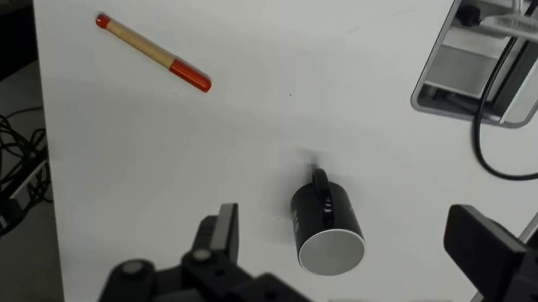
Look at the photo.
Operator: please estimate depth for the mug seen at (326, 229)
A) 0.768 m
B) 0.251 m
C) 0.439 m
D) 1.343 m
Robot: C) 0.439 m
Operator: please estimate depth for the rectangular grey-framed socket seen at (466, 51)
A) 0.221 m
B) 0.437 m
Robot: B) 0.437 m
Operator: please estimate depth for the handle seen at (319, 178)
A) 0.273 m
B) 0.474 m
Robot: B) 0.474 m
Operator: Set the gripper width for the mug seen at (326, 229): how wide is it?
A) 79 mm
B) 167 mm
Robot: A) 79 mm
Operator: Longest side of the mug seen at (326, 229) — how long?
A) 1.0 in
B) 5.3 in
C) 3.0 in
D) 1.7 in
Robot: B) 5.3 in
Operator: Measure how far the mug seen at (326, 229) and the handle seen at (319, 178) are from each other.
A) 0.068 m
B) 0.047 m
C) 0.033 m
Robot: A) 0.068 m
